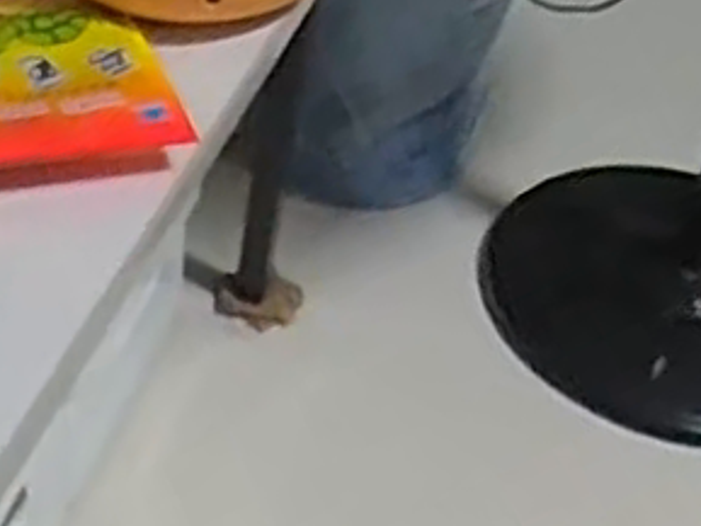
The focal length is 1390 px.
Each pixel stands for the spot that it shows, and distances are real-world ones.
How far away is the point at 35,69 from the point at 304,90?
878 millimetres

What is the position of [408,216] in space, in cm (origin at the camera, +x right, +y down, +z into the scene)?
(5.6, -4.8, 144.0)

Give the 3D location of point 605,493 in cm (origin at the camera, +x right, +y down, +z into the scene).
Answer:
(24.1, 22.1, 143.1)

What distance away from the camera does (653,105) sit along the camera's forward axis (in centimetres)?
139.2

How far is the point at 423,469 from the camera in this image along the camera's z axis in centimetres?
143.1

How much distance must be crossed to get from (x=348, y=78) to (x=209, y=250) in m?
0.22

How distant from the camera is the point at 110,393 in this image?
1188mm

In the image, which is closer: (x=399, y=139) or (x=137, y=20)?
(x=137, y=20)

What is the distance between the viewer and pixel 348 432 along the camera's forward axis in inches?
55.88

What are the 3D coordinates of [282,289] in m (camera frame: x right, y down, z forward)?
(-0.070, 0.027, 1.416)

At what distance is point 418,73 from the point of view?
1.39 metres

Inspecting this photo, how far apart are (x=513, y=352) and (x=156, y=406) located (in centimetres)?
36.2

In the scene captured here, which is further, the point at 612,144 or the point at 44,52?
the point at 612,144

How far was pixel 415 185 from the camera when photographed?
1447 mm

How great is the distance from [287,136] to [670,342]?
0.47 meters

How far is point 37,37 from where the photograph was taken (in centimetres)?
49.9

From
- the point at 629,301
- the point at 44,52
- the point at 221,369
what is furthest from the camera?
the point at 629,301

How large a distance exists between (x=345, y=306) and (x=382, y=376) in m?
0.08

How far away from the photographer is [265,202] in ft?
4.56

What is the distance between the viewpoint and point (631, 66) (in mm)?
1378

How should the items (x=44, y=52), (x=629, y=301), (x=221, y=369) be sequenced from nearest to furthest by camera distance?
1. (x=44, y=52)
2. (x=221, y=369)
3. (x=629, y=301)

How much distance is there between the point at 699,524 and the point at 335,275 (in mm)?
414
